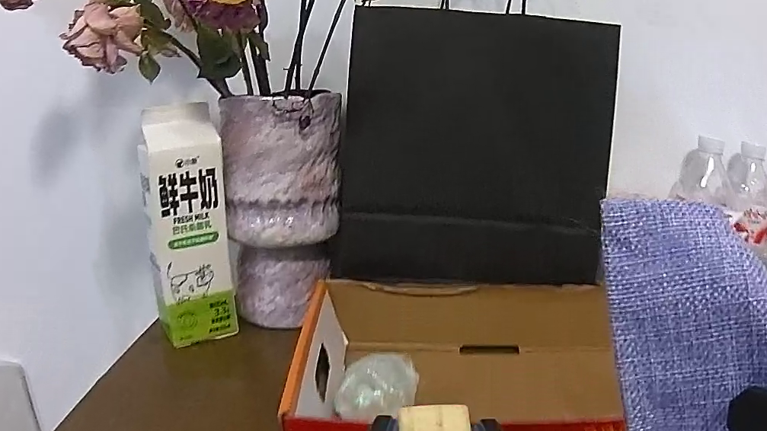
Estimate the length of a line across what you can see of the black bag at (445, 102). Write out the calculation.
Actual size ≈ 24.8 cm
Opposite edges: (348, 94), (613, 116)
Apparent size = √((613 − 348)² + (116 − 94)²) = 266 px
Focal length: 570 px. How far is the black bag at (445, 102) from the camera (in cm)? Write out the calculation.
Depth = focal length × actual size / apparent size = 570 × 24.8 / 266 = 53.1 cm
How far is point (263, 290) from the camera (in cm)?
57.2
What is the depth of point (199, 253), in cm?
51.5
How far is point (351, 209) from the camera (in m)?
0.542
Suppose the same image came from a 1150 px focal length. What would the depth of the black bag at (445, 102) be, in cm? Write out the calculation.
Depth = focal length × actual size / apparent size = 1150 × 24.8 / 266 = 107.2 cm
